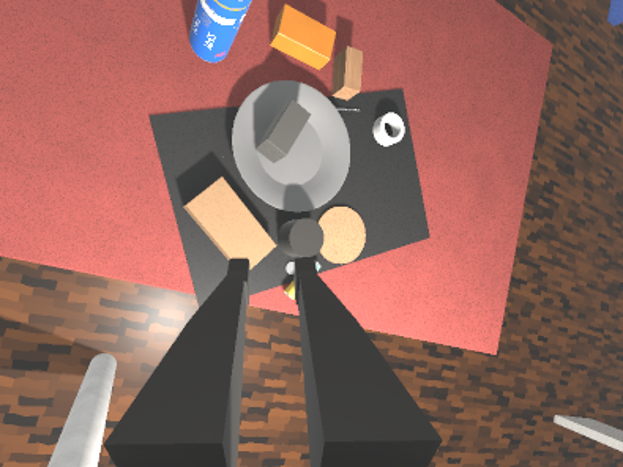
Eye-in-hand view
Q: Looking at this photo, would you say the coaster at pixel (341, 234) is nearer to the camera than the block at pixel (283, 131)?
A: no
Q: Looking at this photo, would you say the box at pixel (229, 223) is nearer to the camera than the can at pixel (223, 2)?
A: no
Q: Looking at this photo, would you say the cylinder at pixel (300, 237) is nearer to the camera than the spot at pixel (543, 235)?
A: yes
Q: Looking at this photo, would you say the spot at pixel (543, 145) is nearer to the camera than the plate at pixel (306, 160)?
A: no
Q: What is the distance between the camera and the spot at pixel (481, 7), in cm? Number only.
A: 71.1
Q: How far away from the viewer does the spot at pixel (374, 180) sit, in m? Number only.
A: 0.580
